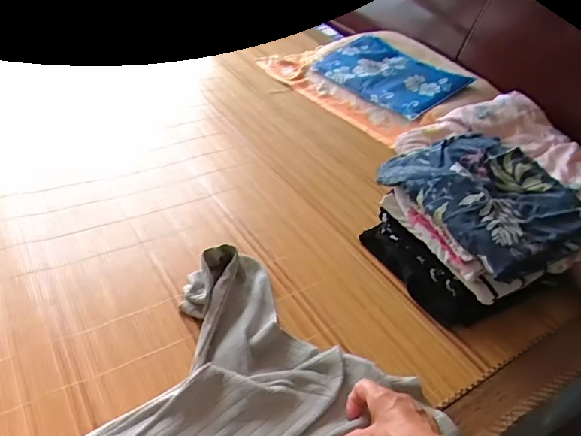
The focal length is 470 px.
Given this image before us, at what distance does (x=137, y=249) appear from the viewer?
0.75m

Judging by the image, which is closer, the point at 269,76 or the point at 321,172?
the point at 321,172

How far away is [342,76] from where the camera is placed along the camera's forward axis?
122.3 centimetres

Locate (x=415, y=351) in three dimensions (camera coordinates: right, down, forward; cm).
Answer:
(16.9, 18.0, 63.8)

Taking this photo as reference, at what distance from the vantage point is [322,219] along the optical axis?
825 mm

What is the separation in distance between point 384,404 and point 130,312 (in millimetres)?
357

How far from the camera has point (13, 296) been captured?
64.7 centimetres

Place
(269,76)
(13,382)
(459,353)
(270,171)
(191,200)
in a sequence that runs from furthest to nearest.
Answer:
(269,76), (270,171), (191,200), (459,353), (13,382)

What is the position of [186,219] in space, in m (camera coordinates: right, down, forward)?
(-0.175, 0.003, 0.804)

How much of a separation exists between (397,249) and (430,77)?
0.56 m

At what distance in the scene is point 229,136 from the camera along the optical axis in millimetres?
1052

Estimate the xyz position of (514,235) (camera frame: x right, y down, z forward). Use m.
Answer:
(0.282, 0.022, 0.592)

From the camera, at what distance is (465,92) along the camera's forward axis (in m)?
1.08

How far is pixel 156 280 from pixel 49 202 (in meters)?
0.27

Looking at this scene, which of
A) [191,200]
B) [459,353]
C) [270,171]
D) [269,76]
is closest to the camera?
[459,353]

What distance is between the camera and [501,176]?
0.69m

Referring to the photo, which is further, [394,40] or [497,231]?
[394,40]

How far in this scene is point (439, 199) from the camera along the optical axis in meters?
0.63

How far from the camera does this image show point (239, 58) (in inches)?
54.56

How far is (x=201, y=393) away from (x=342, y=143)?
0.67 m

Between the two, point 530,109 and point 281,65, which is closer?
point 530,109

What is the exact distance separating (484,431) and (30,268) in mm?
648

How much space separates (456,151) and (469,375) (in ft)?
1.05
